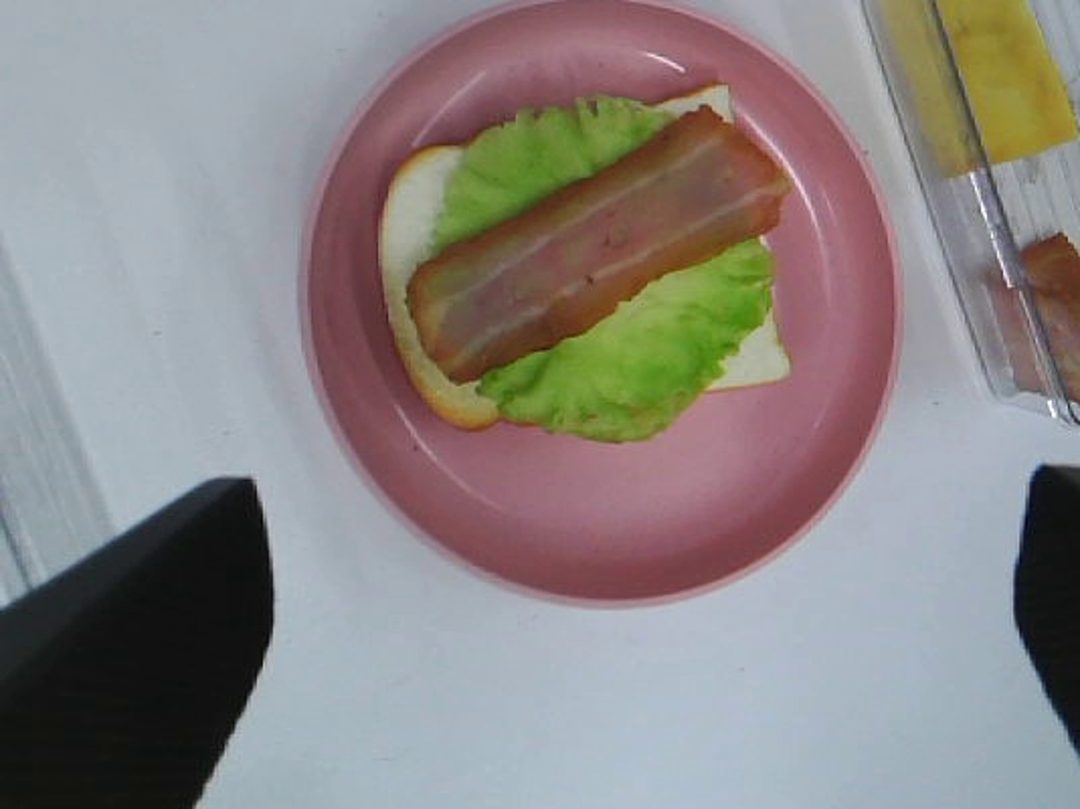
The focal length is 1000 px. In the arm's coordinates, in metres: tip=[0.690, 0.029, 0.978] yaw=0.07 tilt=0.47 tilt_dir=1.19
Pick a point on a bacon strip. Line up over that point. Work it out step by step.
Bacon strip: pixel (532, 282)
Going straight down, the gripper lands at: (487, 409)
Offset right in the picture ≈ 0.013 m
Offset up in the picture ≈ 0.041 m
Picture right, in the arm's axes = (cos(yaw), sin(yaw)) = (cos(0.07), sin(0.07)) = (0.998, 0.070)
Picture up, in the arm's axes = (-sin(yaw), cos(yaw)) = (-0.070, 0.998)
Move = offset right × picture right + offset up × picture up = 0.013 × (0.998, 0.070) + 0.041 × (-0.070, 0.998) = (0.010, 0.042) m
Target = tip + move = (0.690, 0.029) + (0.010, 0.042) = (0.700, 0.071) m
Length of the move = √(0.010² + 0.042²) = 0.043 m
Lined up to begin with (within 0.02 m)? 0.043 ≥ 0.02, so no
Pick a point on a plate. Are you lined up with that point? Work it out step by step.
Plate: pixel (672, 514)
Going straight down, the gripper lands at: (487, 409)
Offset right in the picture ≈ 0.068 m
Offset up in the picture ≈ -0.039 m
Picture right, in the arm's axes = (cos(yaw), sin(yaw)) = (cos(0.07), sin(0.07)) = (0.998, 0.070)
Picture up, in the arm's axes = (-sin(yaw), cos(yaw)) = (-0.070, 0.998)
Move = offset right × picture right + offset up × picture up = 0.068 × (0.998, 0.070) + (-0.039) × (-0.070, 0.998) = (0.071, -0.034) m
Target = tip + move = (0.690, 0.029) + (0.071, -0.034) = (0.761, -0.005) m
Length of the move = √(0.071² + (-0.034)²) = 0.079 m
Lined up (within 0.02 m)? 0.079 ≥ 0.02, so no
